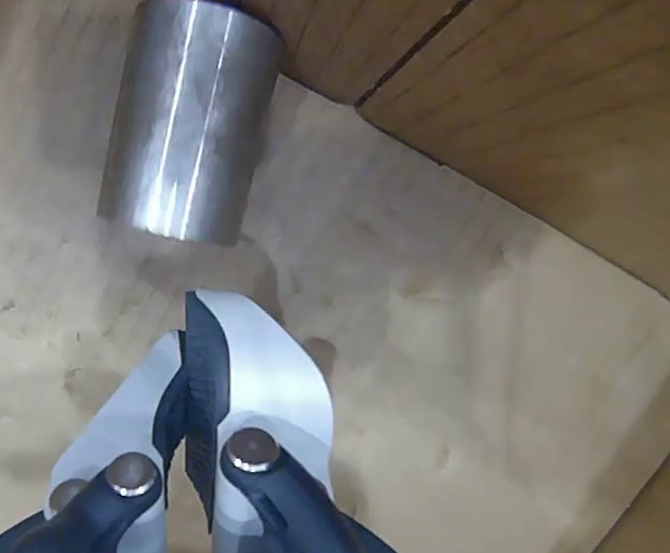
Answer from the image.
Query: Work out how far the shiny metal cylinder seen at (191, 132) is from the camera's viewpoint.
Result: 12 cm
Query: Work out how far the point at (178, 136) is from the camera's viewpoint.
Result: 12 cm
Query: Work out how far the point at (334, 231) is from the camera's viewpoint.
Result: 16 cm
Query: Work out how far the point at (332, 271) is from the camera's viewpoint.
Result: 16 cm
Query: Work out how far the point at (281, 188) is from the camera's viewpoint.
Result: 16 cm
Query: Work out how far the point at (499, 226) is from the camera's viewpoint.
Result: 17 cm
